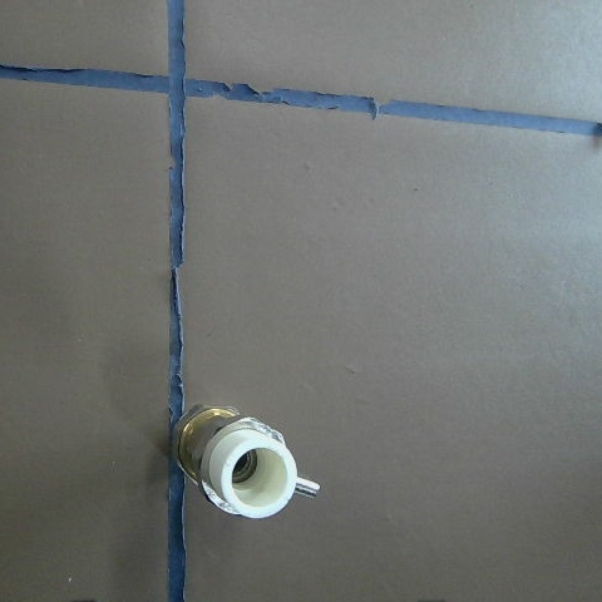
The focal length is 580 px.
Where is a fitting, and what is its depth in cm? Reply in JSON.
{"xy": [258, 475], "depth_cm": 25.6}
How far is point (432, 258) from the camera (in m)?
0.373
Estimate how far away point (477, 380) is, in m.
0.377
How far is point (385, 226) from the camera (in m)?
0.366
